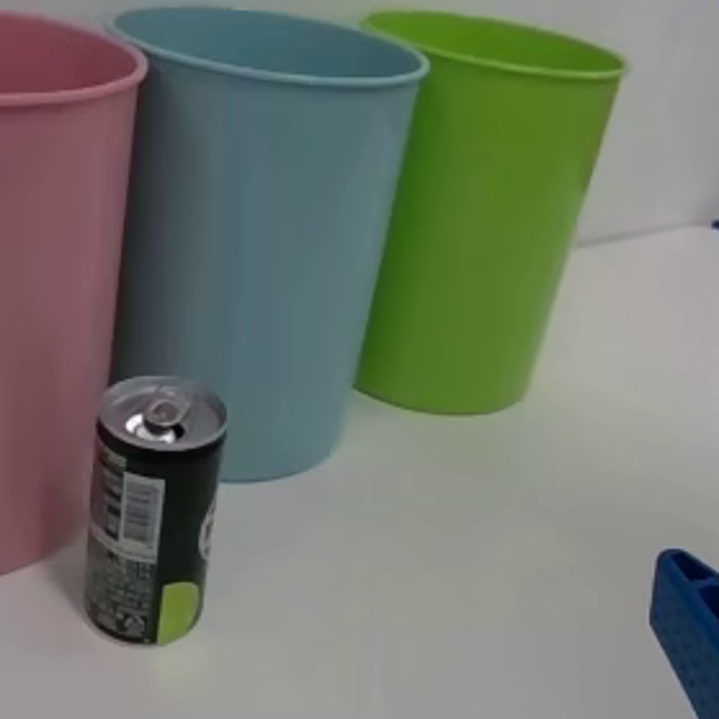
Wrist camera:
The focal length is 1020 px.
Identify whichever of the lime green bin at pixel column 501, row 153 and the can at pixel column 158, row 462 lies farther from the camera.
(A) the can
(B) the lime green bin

B

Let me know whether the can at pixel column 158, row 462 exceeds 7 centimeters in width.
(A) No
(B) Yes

A

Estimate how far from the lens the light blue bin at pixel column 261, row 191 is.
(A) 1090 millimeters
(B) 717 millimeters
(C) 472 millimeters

C

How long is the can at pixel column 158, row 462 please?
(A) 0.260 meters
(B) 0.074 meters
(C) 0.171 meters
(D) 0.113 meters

D

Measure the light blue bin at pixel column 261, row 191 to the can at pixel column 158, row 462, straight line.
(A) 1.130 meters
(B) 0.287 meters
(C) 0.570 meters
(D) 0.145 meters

D

